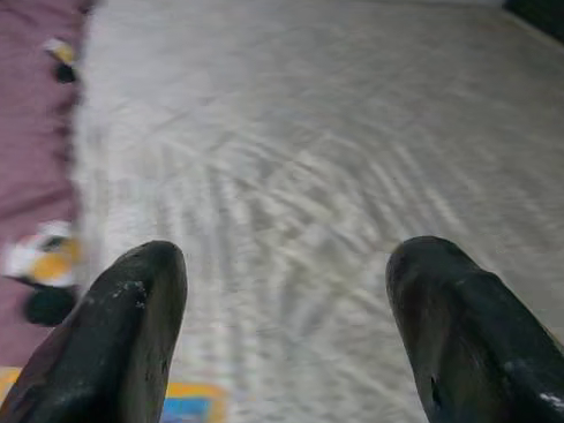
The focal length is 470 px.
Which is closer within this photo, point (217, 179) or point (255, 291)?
point (255, 291)

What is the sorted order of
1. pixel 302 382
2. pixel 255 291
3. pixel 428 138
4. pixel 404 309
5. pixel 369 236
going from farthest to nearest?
pixel 428 138, pixel 369 236, pixel 255 291, pixel 302 382, pixel 404 309

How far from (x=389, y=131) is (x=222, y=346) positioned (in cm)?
52.2

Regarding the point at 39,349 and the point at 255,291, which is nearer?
the point at 39,349

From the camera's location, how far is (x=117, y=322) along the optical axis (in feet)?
0.211

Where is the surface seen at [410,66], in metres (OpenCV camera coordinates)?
(0.281, -0.319, 1.067)

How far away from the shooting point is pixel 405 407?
431 mm

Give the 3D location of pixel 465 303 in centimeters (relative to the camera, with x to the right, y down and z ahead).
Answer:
(2.8, 1.4, 7.2)

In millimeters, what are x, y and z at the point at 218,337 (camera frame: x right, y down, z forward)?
(-63, 124, 456)

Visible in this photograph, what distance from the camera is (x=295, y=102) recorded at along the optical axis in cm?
85.5

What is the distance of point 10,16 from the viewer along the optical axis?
2.861 ft

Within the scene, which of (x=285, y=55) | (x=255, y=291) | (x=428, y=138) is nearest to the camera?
(x=255, y=291)

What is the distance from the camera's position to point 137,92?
795 mm

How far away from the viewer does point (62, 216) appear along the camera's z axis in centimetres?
52.1

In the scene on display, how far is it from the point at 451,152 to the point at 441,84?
0.279m

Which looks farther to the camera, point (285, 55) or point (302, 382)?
point (285, 55)

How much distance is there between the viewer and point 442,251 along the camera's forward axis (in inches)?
3.66

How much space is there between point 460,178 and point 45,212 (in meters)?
0.594

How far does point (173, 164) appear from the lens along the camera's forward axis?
2.159ft

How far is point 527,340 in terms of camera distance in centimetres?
6.4

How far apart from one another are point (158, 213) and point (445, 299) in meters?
0.532

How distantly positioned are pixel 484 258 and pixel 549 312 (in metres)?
0.095

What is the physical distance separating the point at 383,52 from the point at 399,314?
3.613 feet
